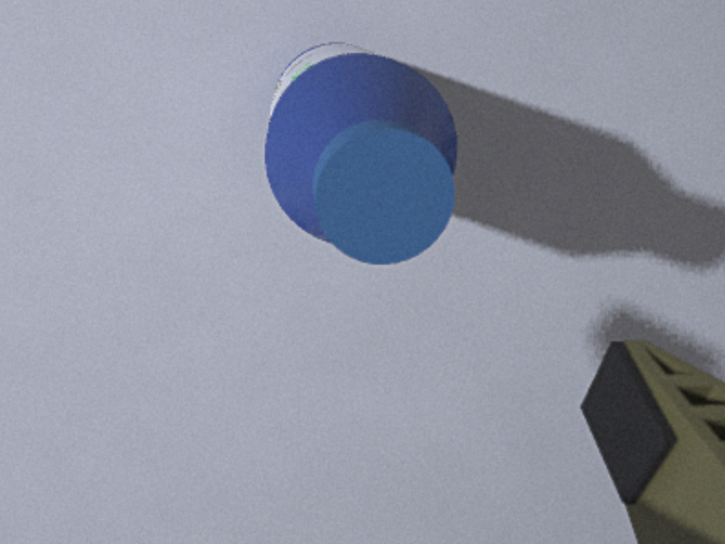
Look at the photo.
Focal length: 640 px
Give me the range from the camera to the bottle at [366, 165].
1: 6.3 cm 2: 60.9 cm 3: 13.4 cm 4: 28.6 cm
3
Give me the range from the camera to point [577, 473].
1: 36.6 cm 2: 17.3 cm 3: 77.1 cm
1
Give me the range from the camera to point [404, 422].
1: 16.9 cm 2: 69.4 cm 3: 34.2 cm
3
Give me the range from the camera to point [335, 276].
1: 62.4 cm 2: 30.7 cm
2
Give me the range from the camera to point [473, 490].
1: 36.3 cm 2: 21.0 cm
1
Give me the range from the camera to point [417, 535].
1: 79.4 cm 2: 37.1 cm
2
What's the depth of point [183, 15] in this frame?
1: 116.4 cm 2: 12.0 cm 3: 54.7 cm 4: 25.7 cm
4
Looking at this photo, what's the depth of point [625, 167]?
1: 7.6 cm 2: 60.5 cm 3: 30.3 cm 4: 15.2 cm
3
